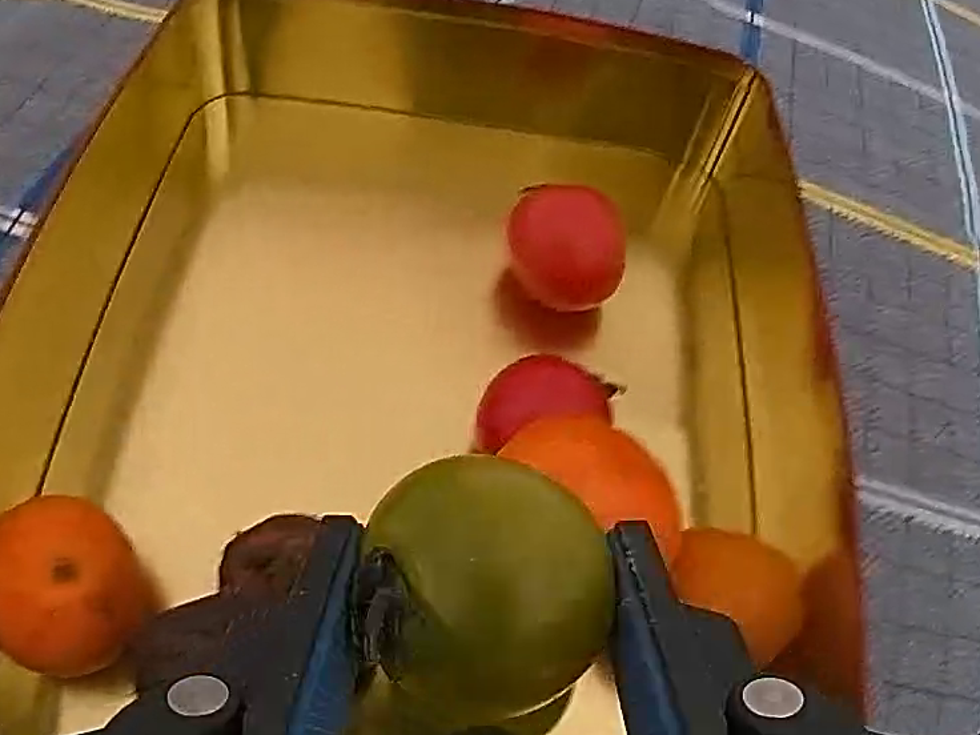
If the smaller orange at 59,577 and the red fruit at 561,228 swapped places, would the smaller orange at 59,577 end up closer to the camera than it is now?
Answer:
No
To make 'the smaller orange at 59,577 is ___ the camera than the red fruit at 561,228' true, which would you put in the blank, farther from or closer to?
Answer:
Closer to
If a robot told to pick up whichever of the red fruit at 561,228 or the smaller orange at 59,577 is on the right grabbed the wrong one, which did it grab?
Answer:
The smaller orange
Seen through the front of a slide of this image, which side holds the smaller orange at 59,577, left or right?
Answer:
Left
